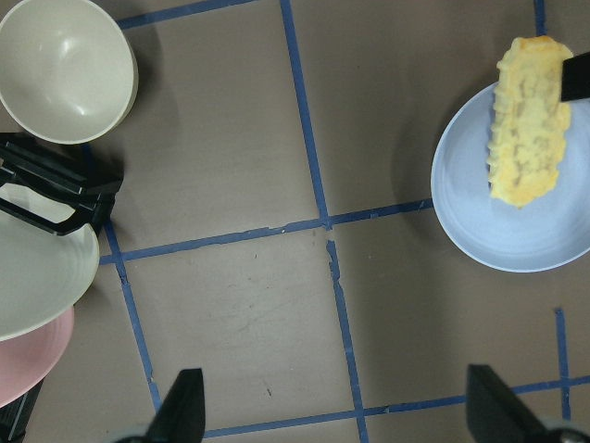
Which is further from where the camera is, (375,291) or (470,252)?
(375,291)

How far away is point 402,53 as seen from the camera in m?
0.43

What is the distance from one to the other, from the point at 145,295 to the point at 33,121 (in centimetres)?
21.5

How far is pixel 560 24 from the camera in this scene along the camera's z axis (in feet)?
1.38

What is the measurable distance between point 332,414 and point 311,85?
38.2cm

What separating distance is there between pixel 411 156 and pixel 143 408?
1.435 feet

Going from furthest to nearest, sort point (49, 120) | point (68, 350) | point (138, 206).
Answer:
point (68, 350)
point (138, 206)
point (49, 120)

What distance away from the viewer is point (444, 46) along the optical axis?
430mm

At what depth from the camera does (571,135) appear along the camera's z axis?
439mm

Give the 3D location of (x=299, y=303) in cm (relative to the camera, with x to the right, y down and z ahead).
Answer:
(0.5, 9.4, 49.2)

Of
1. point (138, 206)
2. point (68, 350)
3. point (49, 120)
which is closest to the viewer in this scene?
point (49, 120)

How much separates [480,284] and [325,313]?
176mm

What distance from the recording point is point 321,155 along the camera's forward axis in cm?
45.7

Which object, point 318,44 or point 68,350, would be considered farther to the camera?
point 68,350

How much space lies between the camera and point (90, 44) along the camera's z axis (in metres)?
0.43

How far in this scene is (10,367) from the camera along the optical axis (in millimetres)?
417

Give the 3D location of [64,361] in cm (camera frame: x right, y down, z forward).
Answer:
(-27.9, 17.0, 52.0)

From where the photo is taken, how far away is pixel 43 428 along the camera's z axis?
0.54 m

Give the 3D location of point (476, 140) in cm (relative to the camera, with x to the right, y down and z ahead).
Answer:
(18.8, -8.4, 44.3)

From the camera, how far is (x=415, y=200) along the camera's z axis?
0.46m

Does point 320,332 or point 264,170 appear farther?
point 320,332

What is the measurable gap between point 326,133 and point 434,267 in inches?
7.49

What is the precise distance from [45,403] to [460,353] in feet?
1.67
